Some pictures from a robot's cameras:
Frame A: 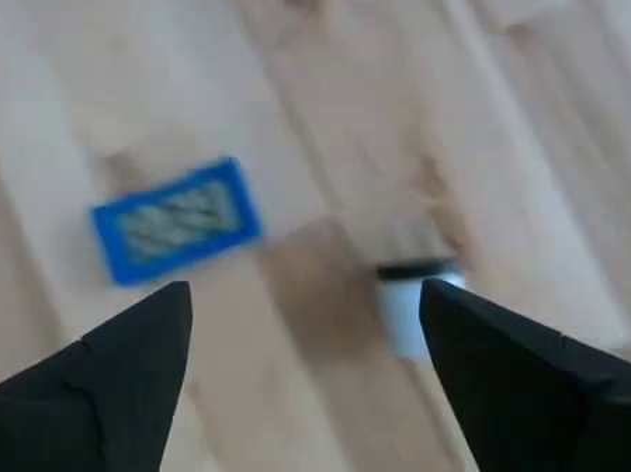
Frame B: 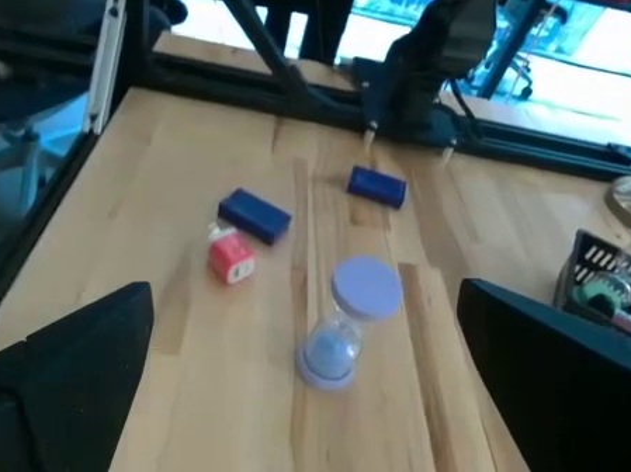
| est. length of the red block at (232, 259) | 5.2 centimeters |
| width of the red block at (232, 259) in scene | 3.6 centimeters |
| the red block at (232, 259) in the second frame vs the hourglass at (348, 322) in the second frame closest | the hourglass |
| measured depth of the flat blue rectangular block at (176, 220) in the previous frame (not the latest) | 18.6 centimeters |
